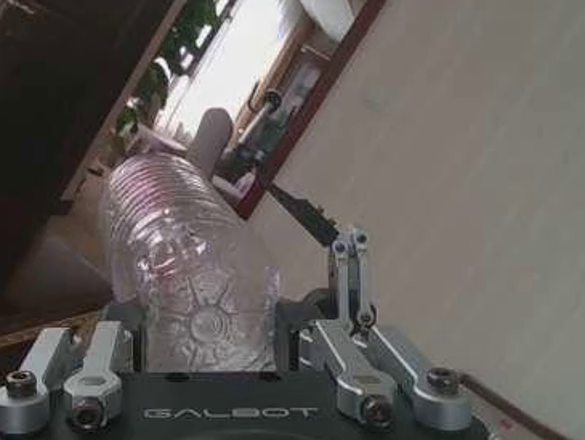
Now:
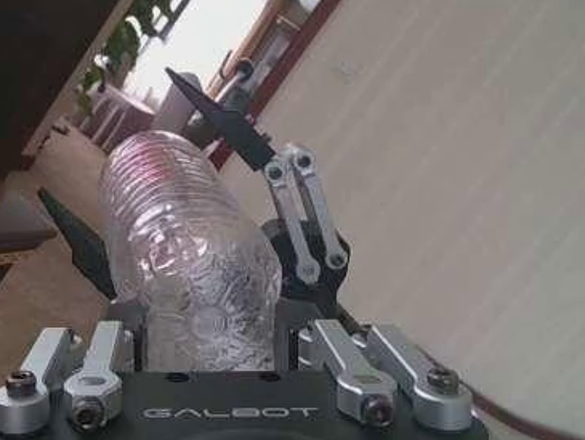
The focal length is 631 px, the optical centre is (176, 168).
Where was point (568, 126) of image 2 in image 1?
out of view
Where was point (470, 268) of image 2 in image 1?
[516, 293]
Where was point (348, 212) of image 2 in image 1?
[388, 242]
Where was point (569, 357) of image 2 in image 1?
out of view
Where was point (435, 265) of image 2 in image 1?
[480, 291]
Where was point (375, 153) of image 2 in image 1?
[411, 181]
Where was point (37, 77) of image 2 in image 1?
[73, 124]
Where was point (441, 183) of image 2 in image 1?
[480, 208]
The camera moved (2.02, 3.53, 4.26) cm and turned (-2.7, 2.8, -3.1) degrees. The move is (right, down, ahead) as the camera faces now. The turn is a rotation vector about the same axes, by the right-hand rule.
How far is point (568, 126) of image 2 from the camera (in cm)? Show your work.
In image 1: out of view, so can't triangulate
Depth: about 209.4 cm
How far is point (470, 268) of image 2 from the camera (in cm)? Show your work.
In image 1: (516, 293)
Lens distortion: small
With the camera's turn undone = (516, 293) rotated by (2.7, -2.8, 3.1) degrees = (468, 276)
Parallax in y = 276 - 268 = 8 px, too small to triangulate
Depth: about 217.3 cm
